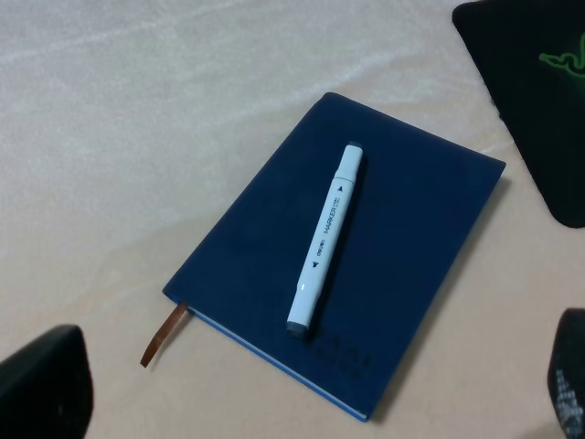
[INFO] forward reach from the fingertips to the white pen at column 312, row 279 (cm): 20.3
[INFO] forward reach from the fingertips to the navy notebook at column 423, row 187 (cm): 27.2
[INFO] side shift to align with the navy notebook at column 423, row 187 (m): right by 0.088
